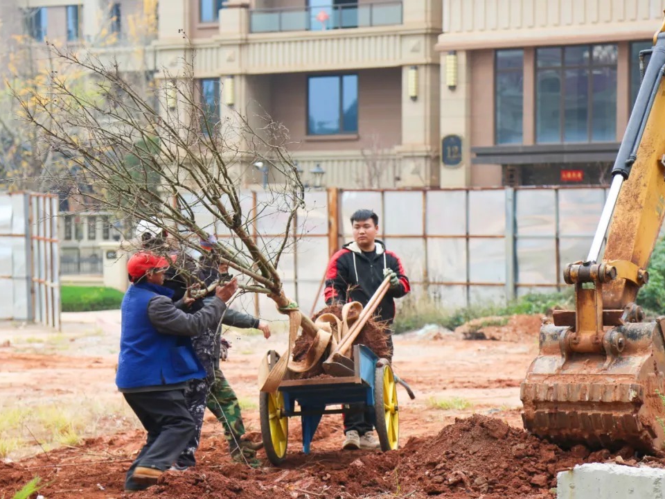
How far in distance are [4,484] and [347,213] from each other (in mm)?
14505

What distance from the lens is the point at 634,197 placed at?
7979 millimetres

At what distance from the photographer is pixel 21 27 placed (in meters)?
46.4

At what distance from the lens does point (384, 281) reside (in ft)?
32.3

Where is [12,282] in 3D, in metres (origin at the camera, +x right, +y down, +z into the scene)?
(-6.45, 0.66, 23.72)

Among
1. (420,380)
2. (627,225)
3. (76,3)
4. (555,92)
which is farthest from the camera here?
(76,3)

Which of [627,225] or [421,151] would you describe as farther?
[421,151]

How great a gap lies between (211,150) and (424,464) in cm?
257

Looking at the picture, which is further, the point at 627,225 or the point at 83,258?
the point at 83,258

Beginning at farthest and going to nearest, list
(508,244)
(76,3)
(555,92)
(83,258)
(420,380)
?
(76,3) → (83,258) → (555,92) → (508,244) → (420,380)

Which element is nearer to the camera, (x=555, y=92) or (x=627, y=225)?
(x=627, y=225)

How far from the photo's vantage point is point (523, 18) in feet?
106

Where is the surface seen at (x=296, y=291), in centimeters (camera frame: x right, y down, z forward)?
(-69, 82, 2289)

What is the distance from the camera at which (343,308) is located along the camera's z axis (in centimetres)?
946

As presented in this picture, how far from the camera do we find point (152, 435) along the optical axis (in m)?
8.37

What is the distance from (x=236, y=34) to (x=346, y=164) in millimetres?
5425

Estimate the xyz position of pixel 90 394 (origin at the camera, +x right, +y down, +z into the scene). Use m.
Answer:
(-2.94, 1.75, 14.31)

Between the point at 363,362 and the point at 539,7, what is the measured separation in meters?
24.8

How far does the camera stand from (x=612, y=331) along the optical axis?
7375 mm

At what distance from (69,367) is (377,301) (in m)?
8.83

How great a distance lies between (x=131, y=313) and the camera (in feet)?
26.8

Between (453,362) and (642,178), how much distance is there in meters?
9.65

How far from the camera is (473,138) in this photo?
34.0 metres
